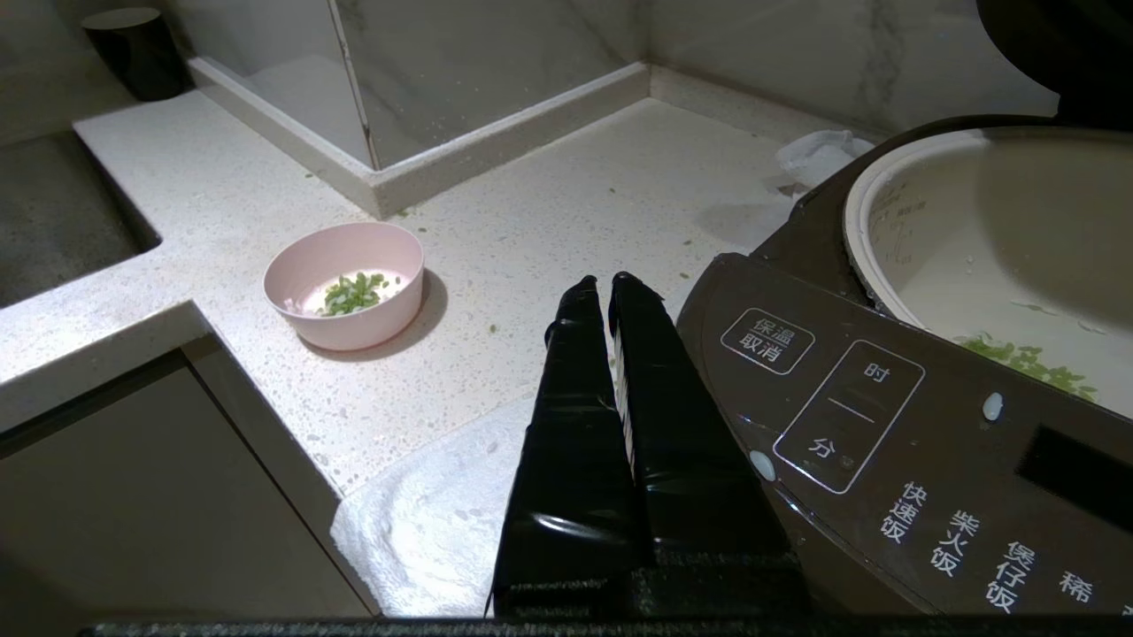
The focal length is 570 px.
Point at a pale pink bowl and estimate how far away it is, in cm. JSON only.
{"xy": [348, 249], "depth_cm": 48.1}
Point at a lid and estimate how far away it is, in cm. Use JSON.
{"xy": [1064, 38], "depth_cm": 27.7}
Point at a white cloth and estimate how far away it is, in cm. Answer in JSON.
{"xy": [414, 529], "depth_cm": 32.6}
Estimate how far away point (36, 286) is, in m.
0.76
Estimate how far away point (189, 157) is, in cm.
65.0
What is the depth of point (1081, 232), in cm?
30.7
